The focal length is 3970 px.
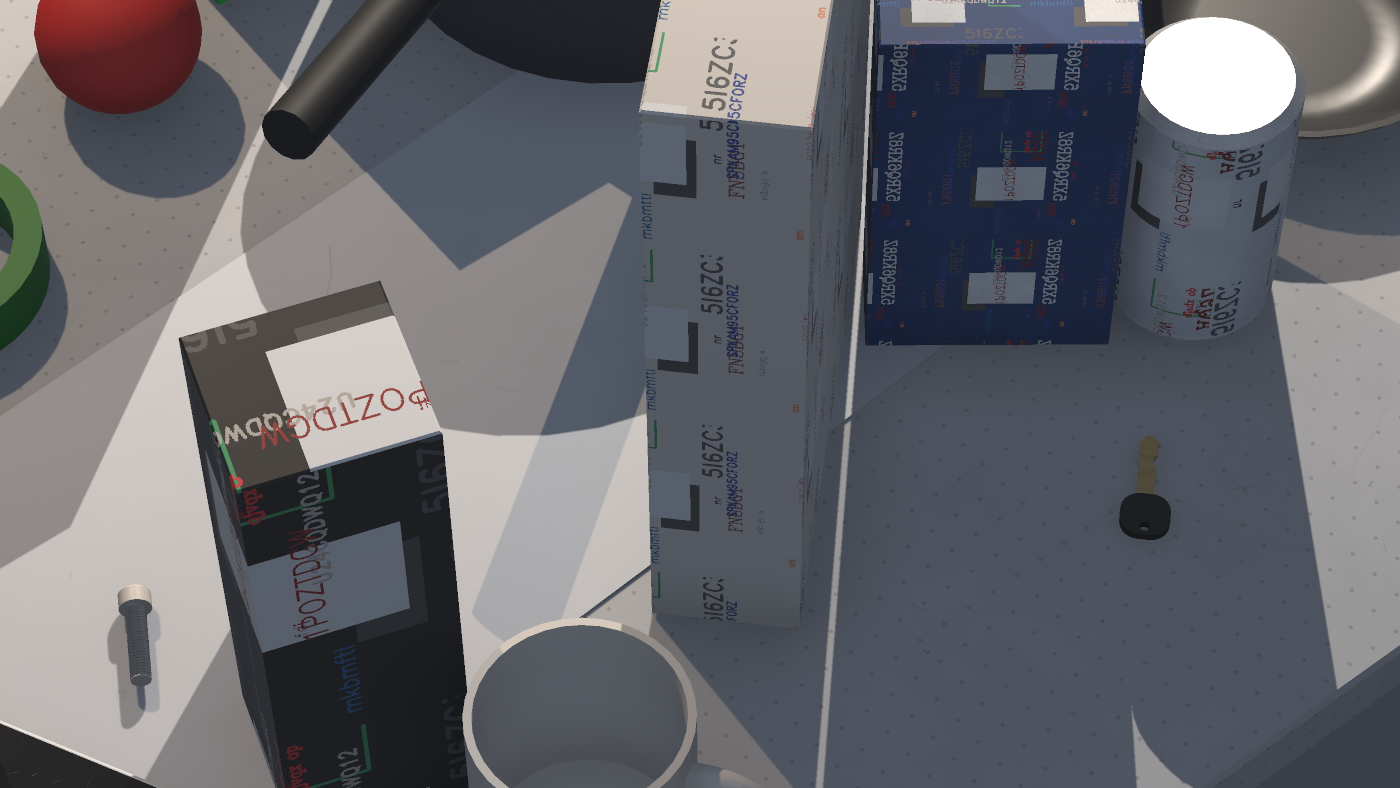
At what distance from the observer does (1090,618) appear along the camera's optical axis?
147.2cm

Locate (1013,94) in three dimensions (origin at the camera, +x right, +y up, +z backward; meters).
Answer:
(0.113, 0.108, -1.430)

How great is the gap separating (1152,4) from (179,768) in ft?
1.721

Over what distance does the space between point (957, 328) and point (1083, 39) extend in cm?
16.7

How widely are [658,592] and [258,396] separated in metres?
0.243

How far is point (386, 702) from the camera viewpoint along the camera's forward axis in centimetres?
136.5

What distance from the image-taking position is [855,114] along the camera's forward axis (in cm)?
146.9

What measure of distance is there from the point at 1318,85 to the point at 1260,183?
162 mm

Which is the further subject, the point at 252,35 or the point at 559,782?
the point at 252,35

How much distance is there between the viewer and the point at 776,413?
1.363m

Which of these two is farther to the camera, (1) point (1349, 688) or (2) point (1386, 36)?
(2) point (1386, 36)

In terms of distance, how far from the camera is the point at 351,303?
1.289 m

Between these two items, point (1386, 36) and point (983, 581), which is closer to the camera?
point (983, 581)

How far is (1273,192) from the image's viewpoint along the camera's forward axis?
148.8cm

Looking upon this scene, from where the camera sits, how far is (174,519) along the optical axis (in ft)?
4.921

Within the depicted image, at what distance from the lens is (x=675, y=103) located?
1249 mm

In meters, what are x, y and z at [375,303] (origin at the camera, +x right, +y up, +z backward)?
(-0.105, 0.029, -1.288)
